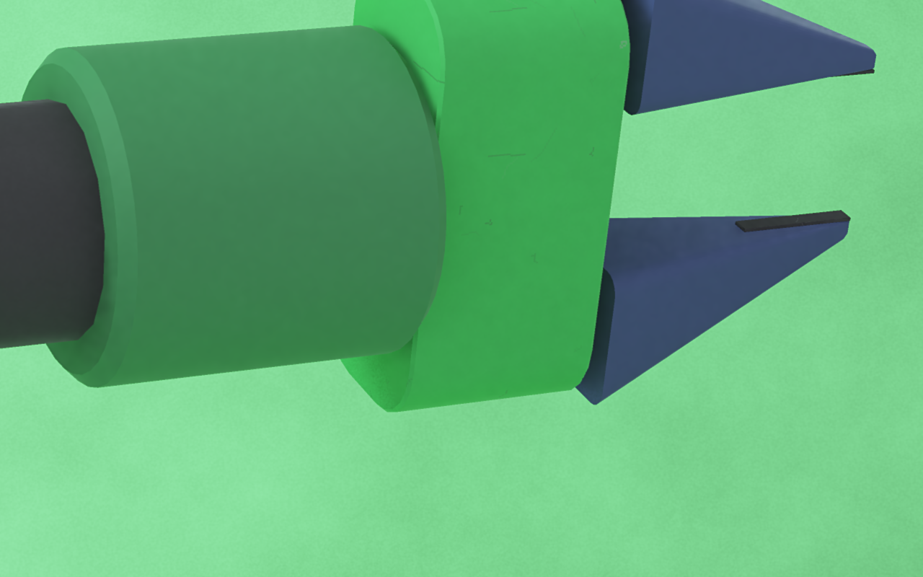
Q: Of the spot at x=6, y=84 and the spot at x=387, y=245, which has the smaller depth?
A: The spot at x=387, y=245
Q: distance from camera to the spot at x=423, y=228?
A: 71.2 centimeters
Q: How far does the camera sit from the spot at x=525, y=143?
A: 72.8 centimeters
